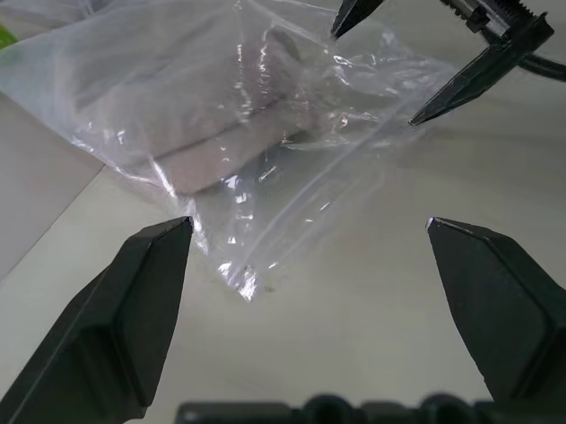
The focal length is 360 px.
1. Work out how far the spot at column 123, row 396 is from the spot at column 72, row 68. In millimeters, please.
295 mm
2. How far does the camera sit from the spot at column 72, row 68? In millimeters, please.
278 mm
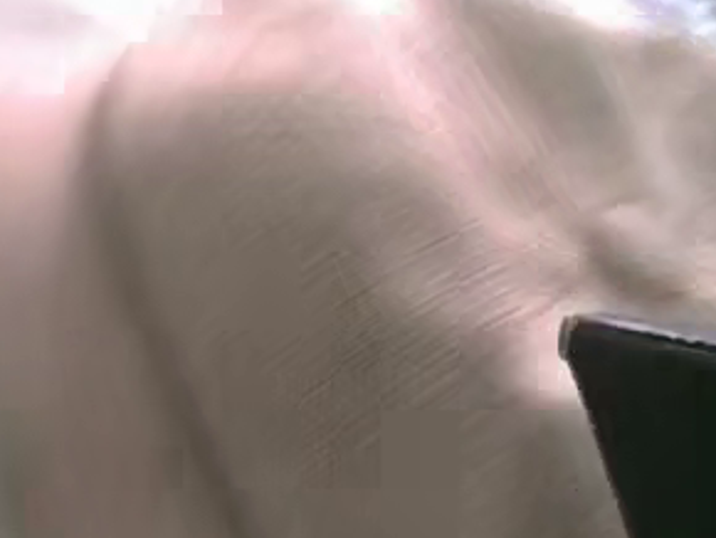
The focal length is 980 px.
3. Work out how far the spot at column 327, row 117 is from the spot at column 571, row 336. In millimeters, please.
55 mm
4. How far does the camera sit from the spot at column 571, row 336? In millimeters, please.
107 mm
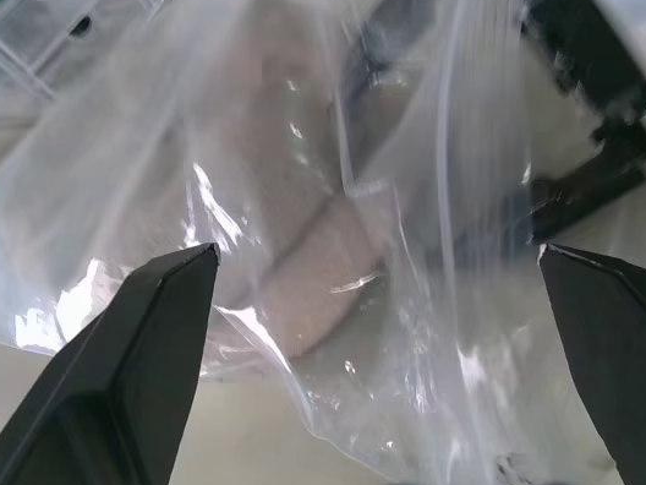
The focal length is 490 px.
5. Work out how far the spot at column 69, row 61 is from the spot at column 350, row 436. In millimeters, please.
356 mm
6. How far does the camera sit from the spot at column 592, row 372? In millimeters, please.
82 mm
